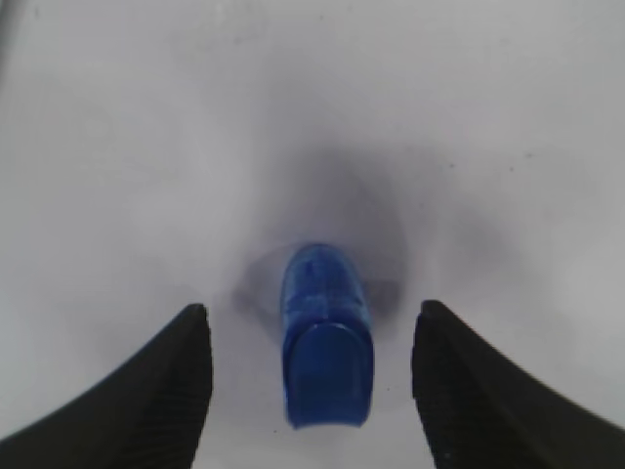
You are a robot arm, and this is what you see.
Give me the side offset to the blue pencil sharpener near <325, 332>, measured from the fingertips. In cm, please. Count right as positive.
+0.3
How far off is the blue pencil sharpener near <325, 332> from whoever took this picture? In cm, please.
9.6
